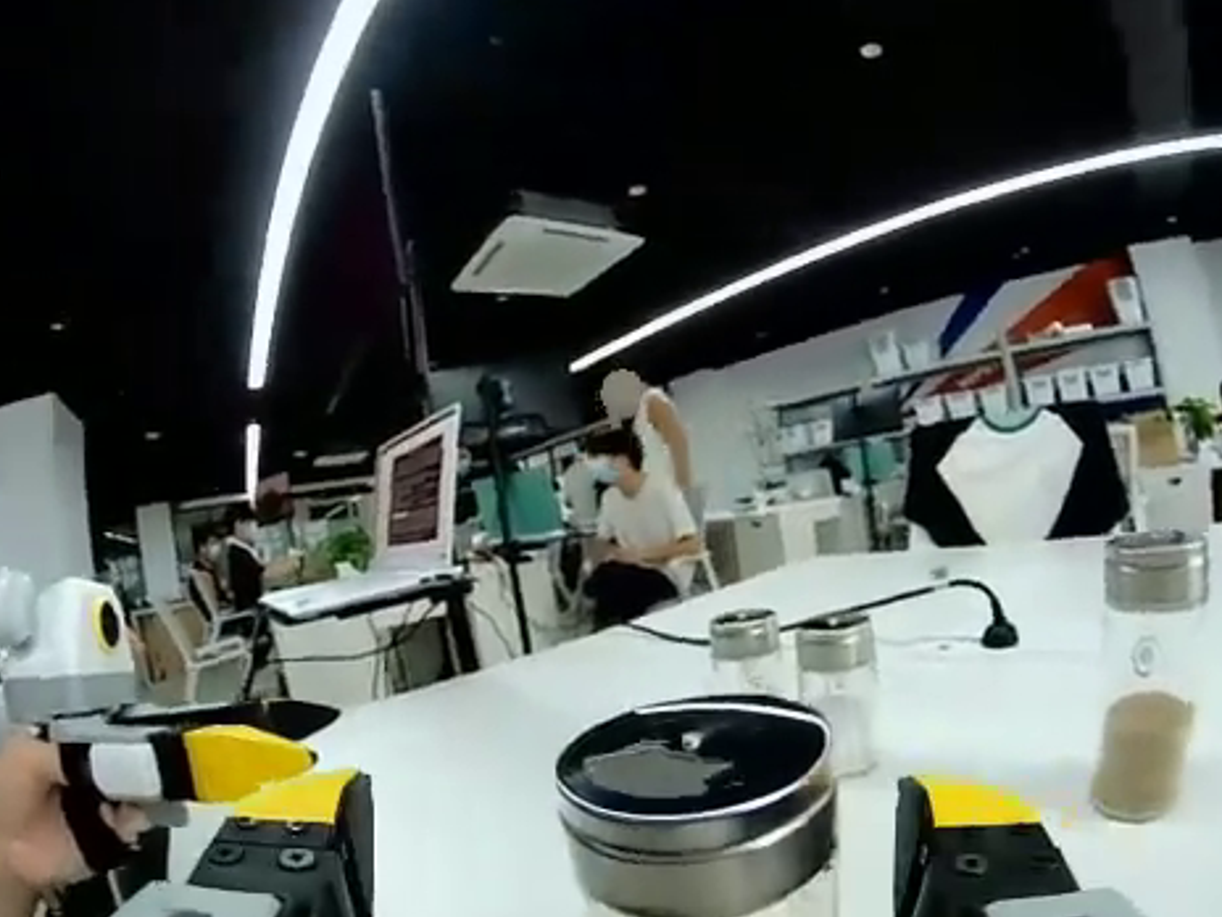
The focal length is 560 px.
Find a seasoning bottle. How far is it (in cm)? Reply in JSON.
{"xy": [749, 665], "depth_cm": 32.7}
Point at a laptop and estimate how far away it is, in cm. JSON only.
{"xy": [420, 459], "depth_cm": 85.5}
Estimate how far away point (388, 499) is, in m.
0.94
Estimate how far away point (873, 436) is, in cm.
366.5
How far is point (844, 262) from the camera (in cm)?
411.5
